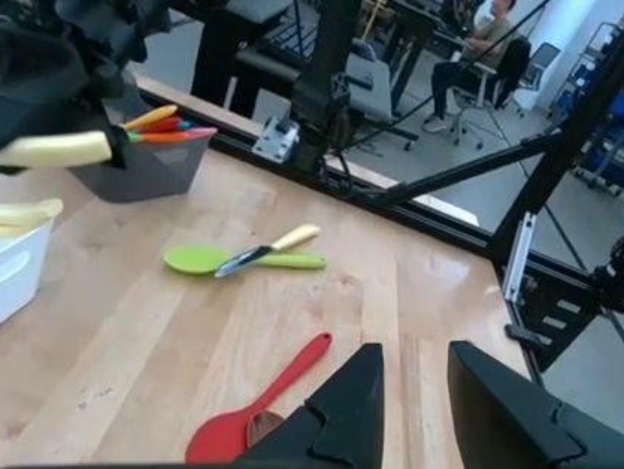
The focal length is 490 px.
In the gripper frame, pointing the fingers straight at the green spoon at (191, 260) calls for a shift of 19.5 cm left and 10.4 cm down.
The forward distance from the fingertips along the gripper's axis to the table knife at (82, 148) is 23.4 cm.
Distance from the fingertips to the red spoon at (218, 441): 30.7 cm.
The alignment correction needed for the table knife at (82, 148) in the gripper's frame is 20.1 cm left and 2.5 cm up.
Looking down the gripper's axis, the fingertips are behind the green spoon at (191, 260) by 38.3 cm.
